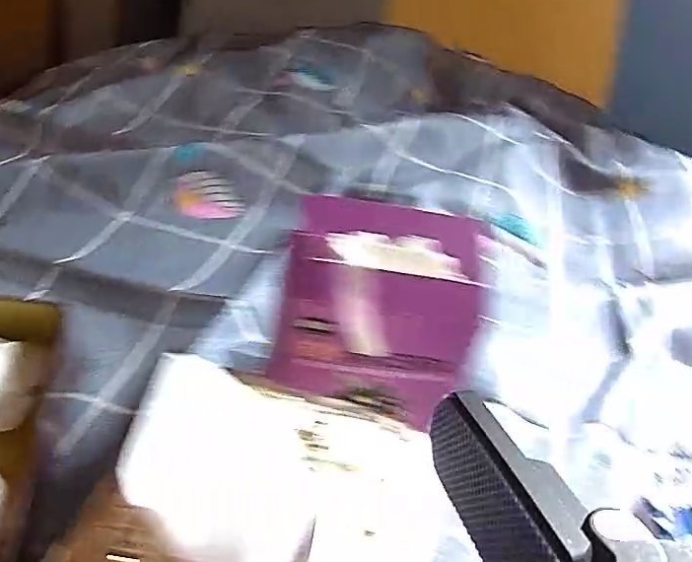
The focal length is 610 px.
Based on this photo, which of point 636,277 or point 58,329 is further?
point 636,277

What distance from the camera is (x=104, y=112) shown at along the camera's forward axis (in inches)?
26.01

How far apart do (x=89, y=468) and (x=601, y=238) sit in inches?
22.93

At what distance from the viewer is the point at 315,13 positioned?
959 mm

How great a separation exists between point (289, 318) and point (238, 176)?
32.0 centimetres

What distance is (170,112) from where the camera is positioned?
683mm

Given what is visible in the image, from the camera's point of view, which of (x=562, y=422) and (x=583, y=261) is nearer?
(x=562, y=422)

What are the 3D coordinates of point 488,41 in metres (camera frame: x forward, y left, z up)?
(0.906, -0.244, 0.371)

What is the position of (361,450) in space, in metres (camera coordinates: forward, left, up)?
(0.234, -0.008, -0.066)

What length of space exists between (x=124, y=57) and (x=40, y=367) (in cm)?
73.1

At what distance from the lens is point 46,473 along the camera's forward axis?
0.984 ft

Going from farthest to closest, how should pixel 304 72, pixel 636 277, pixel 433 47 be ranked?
1. pixel 433 47
2. pixel 304 72
3. pixel 636 277

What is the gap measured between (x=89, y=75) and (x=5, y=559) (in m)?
0.801

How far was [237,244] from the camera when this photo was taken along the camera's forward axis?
52.3 cm

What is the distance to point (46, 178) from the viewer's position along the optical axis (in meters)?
0.523

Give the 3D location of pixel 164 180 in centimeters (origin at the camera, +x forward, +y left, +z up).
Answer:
(55.4, 17.2, 9.5)

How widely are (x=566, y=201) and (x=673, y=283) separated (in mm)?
198

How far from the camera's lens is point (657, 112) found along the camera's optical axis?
0.874 meters

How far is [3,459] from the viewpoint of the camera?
0.283 metres

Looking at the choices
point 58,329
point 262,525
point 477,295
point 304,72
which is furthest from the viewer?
point 304,72

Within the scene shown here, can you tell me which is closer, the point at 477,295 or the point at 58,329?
the point at 477,295

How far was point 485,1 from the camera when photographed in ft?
2.922

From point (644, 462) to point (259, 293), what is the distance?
31.8cm
